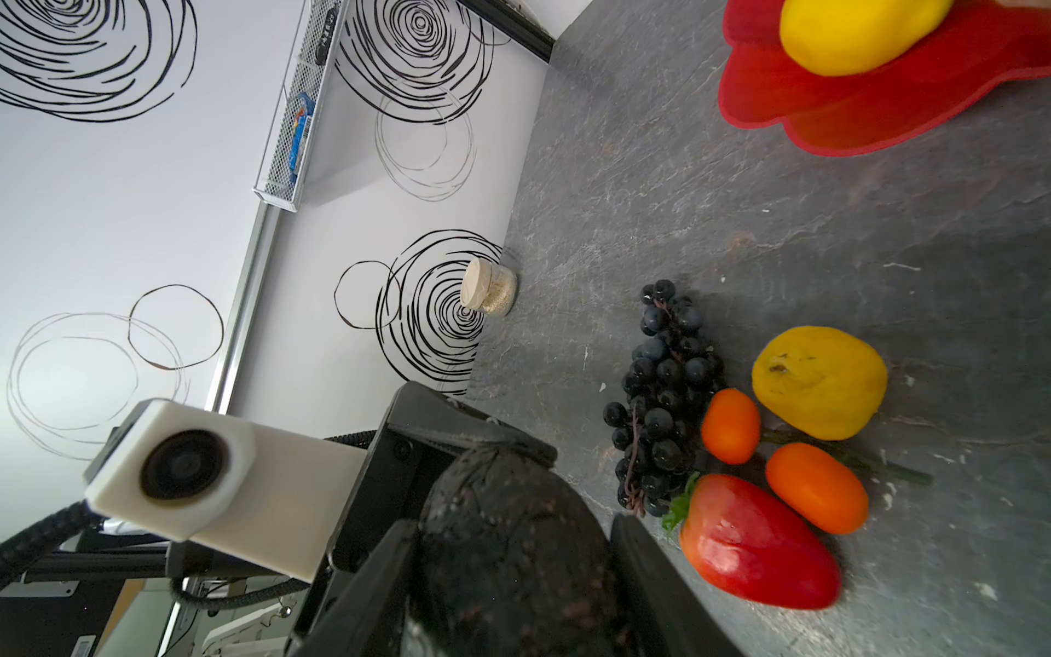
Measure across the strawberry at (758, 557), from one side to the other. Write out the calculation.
True span ~ 5.2 cm
Edge pixels: (739, 597), (785, 505)
Span in pixels = sqrt((785 - 739)**2 + (597 - 505)**2) = 103 px
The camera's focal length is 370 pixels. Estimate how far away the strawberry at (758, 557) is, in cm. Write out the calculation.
Depth = focal length * true span / span in pixels = 370 * 5.2 / 103 = 18.7 cm
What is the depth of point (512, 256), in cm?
66.7
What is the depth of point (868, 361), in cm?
17.7
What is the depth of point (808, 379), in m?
0.179
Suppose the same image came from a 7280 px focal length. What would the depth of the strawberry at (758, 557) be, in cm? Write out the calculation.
Depth = focal length * true span / span in pixels = 7280 * 5.2 / 103 = 367.5 cm
